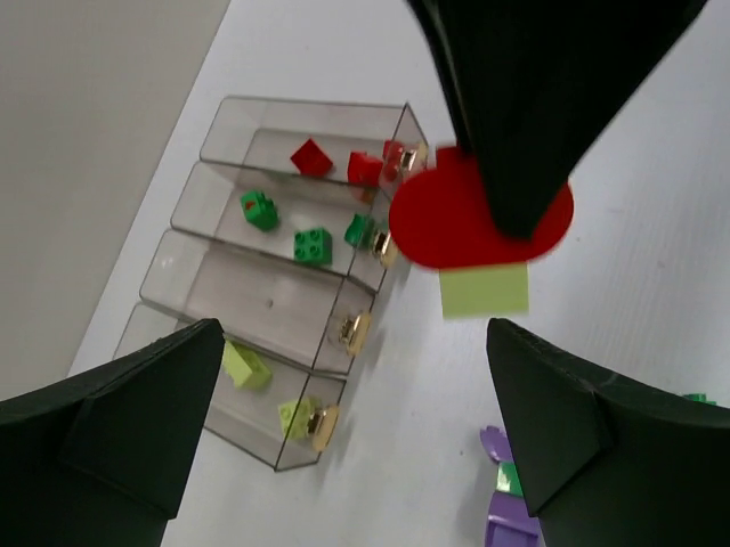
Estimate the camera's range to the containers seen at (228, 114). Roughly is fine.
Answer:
Roughly 49cm from the viewpoint.
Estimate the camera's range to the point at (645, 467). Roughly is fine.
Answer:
Roughly 6cm from the viewpoint.
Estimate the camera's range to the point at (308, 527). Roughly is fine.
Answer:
Roughly 38cm from the viewpoint.
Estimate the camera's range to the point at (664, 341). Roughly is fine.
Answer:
Roughly 32cm from the viewpoint.
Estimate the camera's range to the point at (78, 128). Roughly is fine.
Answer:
Roughly 49cm from the viewpoint.
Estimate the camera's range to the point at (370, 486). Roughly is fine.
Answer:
Roughly 37cm from the viewpoint.
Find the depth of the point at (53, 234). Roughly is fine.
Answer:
It's 50cm away.
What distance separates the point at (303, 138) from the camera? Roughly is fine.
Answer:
Approximately 50cm.
